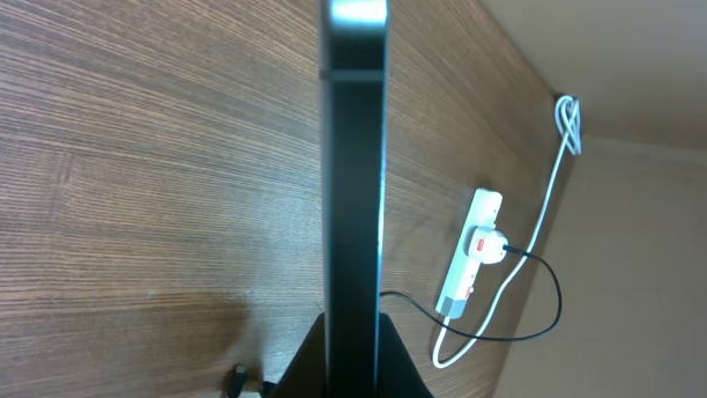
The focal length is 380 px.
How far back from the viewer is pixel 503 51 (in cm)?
53.3

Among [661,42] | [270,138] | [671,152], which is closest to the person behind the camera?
[270,138]

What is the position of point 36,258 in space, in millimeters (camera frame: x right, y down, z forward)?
(-191, 36, 223)

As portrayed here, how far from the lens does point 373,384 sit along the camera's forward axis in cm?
6.4

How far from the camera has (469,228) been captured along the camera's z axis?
57.1cm

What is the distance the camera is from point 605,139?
0.823m

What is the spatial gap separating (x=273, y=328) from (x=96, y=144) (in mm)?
224

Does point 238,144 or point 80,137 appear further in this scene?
point 238,144

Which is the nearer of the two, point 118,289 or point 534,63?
point 118,289

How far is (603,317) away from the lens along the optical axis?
2.555 feet

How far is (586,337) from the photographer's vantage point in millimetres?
794

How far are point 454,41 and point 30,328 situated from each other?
473 millimetres

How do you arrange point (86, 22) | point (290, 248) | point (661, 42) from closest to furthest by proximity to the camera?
point (86, 22)
point (290, 248)
point (661, 42)

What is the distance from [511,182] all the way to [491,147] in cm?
11.5

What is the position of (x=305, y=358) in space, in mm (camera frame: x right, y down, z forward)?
(-9, 29, 69)

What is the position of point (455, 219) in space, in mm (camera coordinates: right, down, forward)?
(152, 30, 555)

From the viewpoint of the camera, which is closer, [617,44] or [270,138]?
[270,138]

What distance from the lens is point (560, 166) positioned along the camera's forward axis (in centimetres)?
80.9

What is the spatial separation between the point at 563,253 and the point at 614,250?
3.92 inches

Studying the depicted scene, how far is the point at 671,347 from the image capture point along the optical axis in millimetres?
700

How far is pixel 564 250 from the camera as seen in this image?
2.790ft

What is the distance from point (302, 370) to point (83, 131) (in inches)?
9.16

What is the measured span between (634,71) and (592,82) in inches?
3.22
